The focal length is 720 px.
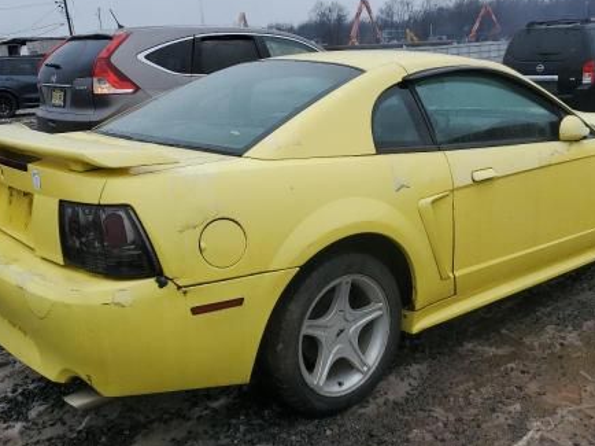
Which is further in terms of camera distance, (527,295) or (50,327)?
(527,295)

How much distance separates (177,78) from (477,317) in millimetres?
4458

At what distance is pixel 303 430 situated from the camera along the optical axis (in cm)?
292

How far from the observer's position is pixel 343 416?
9.92 feet

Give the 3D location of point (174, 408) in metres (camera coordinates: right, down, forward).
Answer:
(-0.53, 0.80, 3.12)

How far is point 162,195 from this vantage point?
249 cm

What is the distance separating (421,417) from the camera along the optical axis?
2.99 metres

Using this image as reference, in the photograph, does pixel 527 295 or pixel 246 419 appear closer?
pixel 246 419

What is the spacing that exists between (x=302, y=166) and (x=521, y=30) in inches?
389

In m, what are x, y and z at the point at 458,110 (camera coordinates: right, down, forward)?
(0.79, -0.55, 3.50)

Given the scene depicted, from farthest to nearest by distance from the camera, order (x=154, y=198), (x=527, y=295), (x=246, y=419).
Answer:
(x=527, y=295) → (x=246, y=419) → (x=154, y=198)

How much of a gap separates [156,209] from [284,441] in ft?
3.55

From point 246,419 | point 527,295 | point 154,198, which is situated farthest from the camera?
point 527,295

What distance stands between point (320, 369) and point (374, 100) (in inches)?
47.0

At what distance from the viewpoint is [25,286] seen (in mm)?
2644

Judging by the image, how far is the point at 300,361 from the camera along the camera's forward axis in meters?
2.84

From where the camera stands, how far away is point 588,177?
3.98 m

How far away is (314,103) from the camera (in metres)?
3.07

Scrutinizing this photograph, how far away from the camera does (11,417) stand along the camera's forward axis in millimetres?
3081

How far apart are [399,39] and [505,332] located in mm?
43219

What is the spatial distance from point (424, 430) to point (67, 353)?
142 centimetres

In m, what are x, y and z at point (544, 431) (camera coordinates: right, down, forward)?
(0.99, 0.83, 2.84)
